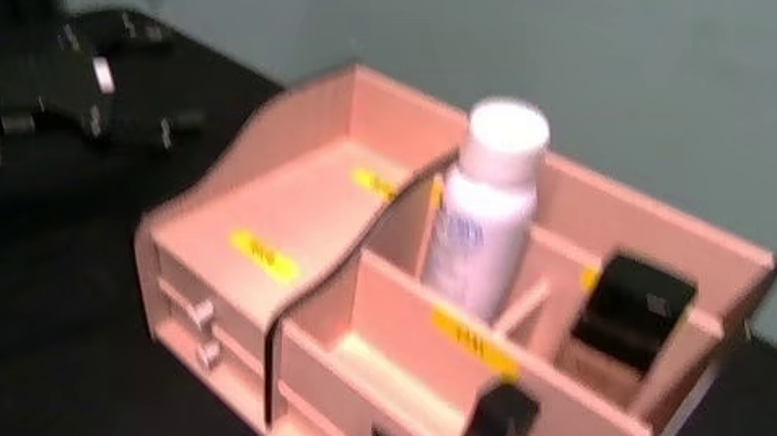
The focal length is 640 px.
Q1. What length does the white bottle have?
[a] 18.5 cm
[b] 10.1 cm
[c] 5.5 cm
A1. [b] 10.1 cm

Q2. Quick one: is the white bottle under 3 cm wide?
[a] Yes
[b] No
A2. [b] No

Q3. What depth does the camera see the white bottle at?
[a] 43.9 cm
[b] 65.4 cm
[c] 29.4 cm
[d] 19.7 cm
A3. [c] 29.4 cm

